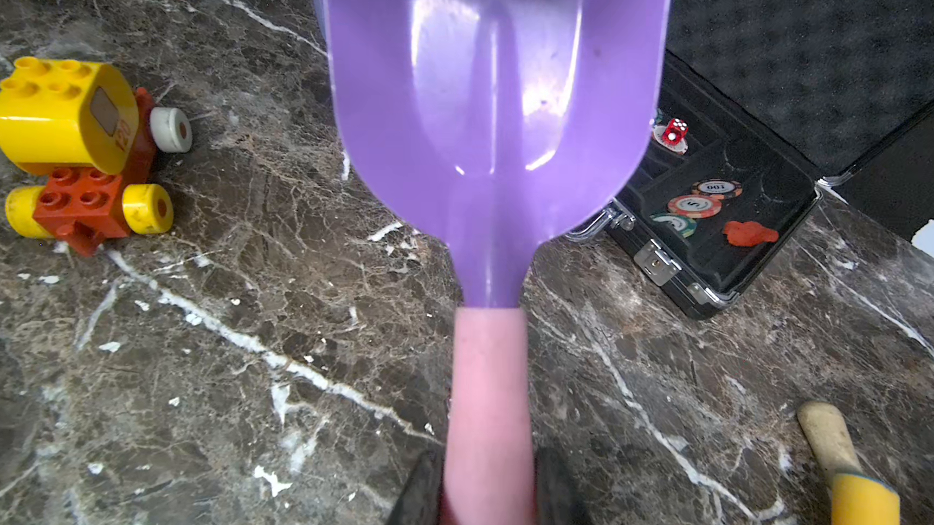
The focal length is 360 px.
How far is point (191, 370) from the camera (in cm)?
19.0
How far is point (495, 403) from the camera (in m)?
0.073
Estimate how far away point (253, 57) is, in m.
0.324
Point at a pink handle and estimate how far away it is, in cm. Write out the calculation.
Pixel: (490, 400)
Edge pixels: (447, 439), (531, 439)
Size in the image = 531 − 447 = 84 px
Real size ≈ 1.7 cm
Depth = focal length × real size / size in the image = 360 × 1.7 / 84 = 7.3 cm
